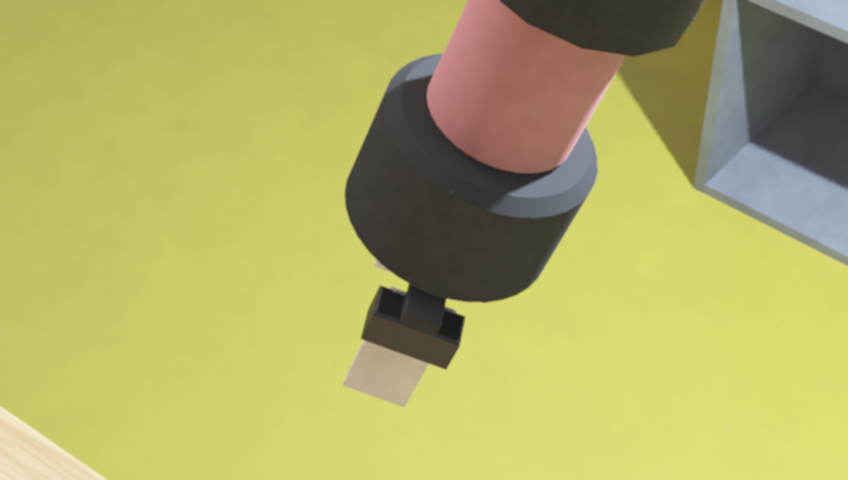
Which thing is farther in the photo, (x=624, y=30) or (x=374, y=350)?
(x=374, y=350)

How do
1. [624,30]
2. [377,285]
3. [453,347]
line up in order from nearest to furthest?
[624,30] < [453,347] < [377,285]

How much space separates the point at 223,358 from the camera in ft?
5.029

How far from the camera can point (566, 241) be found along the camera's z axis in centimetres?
164.9

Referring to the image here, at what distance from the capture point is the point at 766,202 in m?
1.671

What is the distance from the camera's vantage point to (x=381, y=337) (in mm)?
491

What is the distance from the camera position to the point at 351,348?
5.056 ft

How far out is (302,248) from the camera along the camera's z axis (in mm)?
1645

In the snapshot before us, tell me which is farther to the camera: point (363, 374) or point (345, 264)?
point (345, 264)

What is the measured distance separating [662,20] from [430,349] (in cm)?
14.0

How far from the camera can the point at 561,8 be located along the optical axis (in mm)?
403

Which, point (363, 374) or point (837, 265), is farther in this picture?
point (837, 265)

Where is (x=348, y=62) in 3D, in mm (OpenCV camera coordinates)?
(-93, -219, 1877)

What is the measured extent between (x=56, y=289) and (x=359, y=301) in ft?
1.054

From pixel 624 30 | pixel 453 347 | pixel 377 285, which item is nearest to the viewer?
pixel 624 30

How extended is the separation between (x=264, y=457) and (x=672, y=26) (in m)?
1.085

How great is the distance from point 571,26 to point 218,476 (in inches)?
42.72

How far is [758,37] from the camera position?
161.5 cm

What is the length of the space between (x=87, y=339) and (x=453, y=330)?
44.19 inches

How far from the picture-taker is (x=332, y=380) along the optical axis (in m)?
1.511

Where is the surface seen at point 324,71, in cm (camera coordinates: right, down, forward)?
(-12.2, -20.7, 186.5)

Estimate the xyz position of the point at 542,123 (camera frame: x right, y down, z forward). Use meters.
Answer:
(0.035, -0.034, 0.446)

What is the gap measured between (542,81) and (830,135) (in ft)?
4.556
